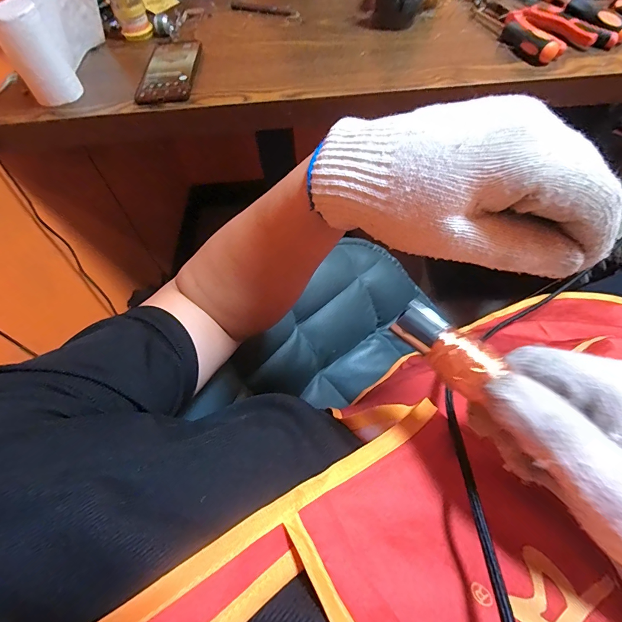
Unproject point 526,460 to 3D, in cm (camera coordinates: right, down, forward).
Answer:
(11.2, 7.8, 19.6)

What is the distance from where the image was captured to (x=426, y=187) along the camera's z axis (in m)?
0.173

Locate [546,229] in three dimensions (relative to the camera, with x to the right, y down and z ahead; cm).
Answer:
(11.5, -4.0, 18.1)

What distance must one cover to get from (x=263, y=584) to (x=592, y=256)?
214mm

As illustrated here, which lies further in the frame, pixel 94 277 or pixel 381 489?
pixel 94 277

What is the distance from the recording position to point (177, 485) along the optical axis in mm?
201

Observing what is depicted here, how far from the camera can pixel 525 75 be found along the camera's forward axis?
46.2cm

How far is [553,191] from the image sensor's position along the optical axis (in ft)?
0.513

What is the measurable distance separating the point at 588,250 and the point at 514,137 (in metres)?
0.067

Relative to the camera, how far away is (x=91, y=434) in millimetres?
207

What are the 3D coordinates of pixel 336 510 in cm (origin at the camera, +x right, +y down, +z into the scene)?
(1.3, 10.4, 19.3)

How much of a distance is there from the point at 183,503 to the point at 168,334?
0.139 m

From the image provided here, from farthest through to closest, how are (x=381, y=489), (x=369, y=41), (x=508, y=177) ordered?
(x=369, y=41) > (x=381, y=489) > (x=508, y=177)

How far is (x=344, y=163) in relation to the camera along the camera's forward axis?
195 mm

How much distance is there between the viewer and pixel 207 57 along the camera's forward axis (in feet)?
1.766

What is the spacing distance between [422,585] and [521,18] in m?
0.665

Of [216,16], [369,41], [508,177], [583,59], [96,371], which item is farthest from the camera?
[216,16]

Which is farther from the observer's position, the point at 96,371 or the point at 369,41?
the point at 369,41

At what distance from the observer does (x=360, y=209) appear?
0.656ft

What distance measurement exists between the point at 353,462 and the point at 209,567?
3.69 inches

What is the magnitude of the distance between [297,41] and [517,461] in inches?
24.57

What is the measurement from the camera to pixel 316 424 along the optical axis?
0.901 feet

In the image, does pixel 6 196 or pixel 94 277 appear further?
pixel 94 277
